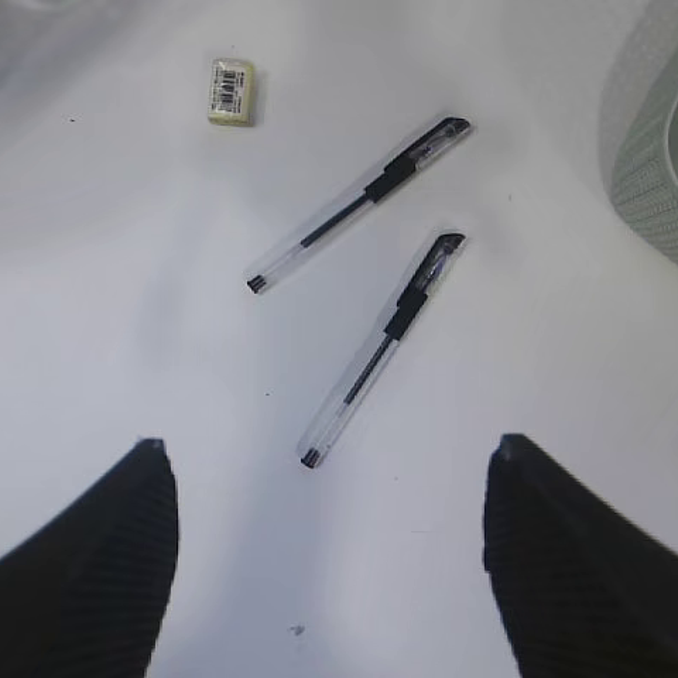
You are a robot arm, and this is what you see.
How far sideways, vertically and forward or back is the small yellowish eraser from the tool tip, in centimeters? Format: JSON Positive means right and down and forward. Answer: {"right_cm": -4.6, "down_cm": -3.0, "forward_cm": 29.9}
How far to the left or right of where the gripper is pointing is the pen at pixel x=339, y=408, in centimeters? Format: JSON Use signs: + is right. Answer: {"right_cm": 1.0}
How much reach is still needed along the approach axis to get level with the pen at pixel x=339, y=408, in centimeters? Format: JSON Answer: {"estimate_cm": 22.1}
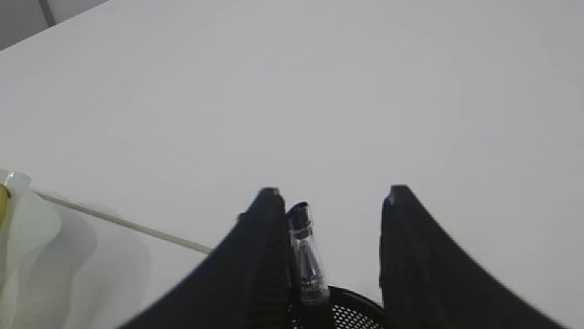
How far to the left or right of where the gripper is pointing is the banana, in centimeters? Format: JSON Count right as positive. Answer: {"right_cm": -22.2}
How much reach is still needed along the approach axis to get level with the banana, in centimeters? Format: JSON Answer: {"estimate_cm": 20.4}
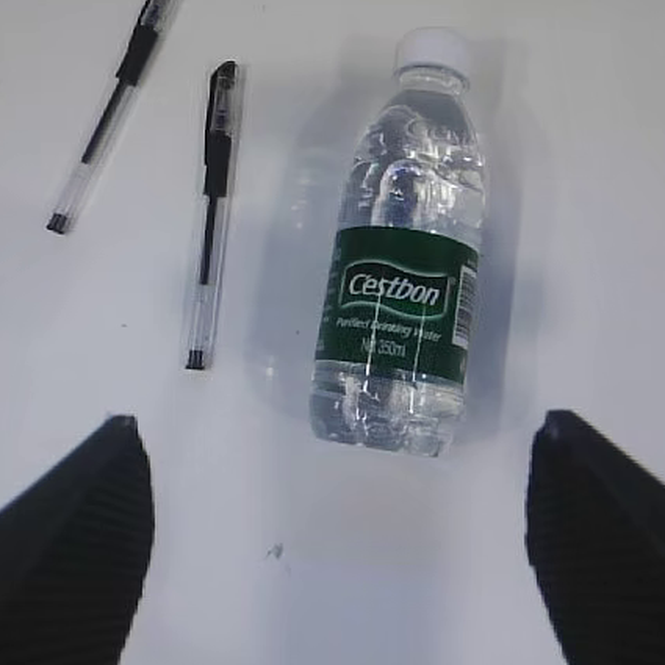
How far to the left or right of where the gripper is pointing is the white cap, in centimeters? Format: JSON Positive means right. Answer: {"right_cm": 4.9}
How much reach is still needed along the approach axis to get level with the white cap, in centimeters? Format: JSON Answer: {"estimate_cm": 23.2}
